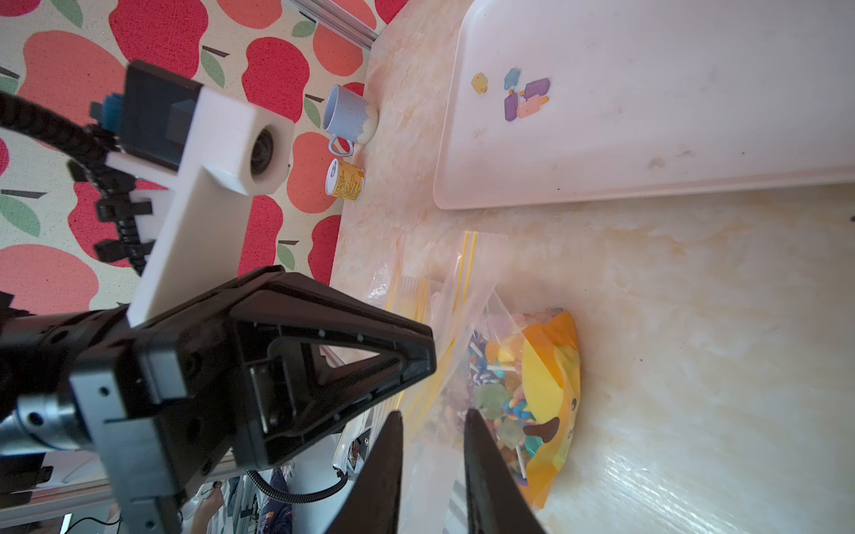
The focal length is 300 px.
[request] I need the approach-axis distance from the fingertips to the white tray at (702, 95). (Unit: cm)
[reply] Around 15.8 centimeters forward.
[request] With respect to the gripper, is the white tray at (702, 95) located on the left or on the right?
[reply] The white tray at (702, 95)? right.
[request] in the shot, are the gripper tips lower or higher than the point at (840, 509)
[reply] The gripper tips are higher in the shot.
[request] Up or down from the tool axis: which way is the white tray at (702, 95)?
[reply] The gripper should go up.
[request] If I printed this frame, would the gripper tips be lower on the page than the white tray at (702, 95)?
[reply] Yes.
